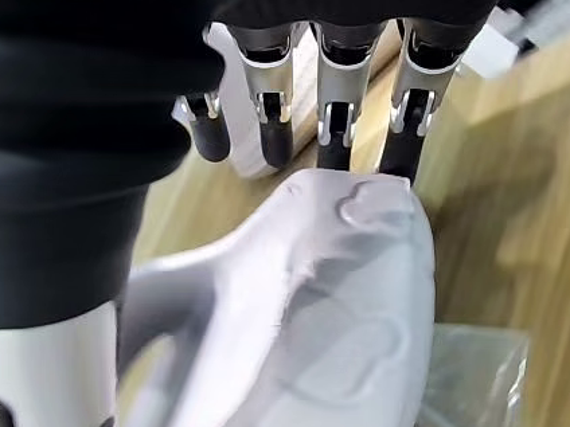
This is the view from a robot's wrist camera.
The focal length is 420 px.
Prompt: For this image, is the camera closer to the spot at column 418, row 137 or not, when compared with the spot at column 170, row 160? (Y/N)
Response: N

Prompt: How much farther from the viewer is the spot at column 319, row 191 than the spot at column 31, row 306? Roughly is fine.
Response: 76 mm

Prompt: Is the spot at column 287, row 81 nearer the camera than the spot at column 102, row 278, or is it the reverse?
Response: The spot at column 102, row 278

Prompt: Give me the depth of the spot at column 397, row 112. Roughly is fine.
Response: 145 mm

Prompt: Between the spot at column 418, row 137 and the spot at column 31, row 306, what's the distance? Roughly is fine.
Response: 127 mm

